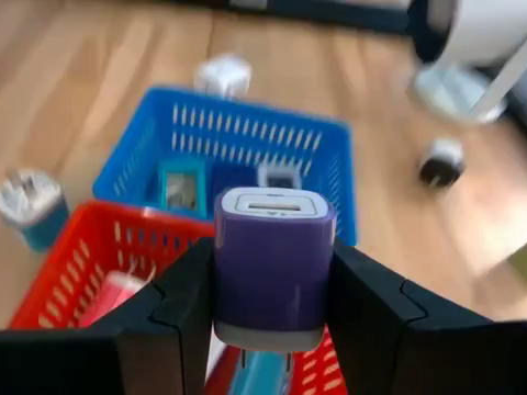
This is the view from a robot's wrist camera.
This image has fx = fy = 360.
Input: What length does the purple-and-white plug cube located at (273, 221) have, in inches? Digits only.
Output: 1.6
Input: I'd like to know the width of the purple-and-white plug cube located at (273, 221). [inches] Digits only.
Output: 1.1
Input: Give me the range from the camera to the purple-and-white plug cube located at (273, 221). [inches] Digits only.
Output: 3.3
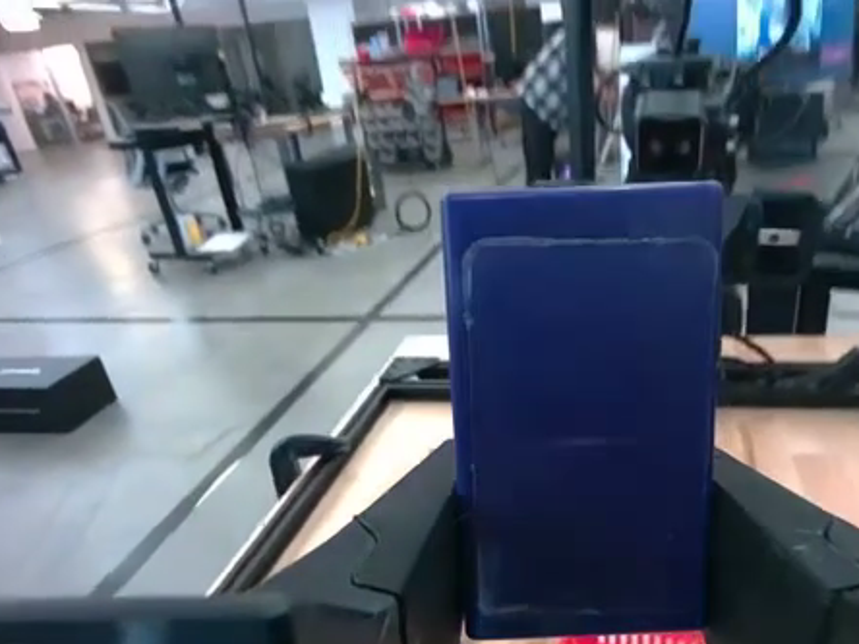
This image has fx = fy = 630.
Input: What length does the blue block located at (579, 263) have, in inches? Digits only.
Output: 2.4
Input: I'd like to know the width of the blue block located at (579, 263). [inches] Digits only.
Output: 1.3
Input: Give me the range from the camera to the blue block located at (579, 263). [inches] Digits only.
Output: 3.1
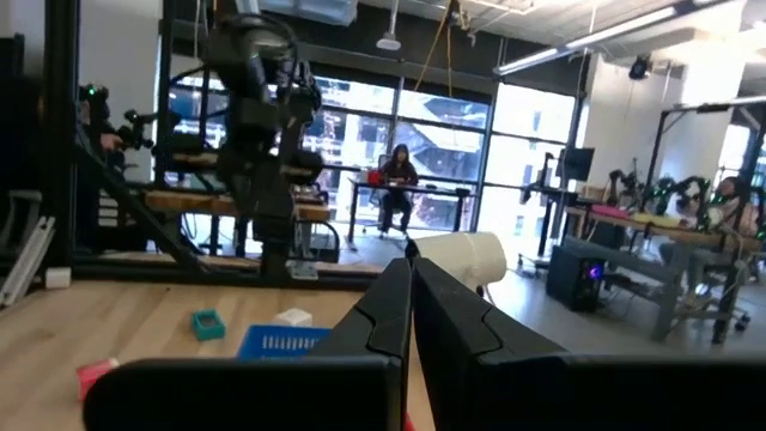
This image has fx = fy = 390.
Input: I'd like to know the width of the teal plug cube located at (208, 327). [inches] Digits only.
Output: 1.6
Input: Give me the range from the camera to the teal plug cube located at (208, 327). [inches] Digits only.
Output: 21.1
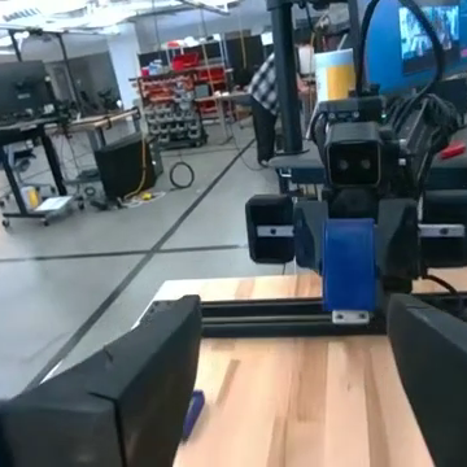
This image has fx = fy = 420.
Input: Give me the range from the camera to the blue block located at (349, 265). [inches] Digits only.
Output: 10.4
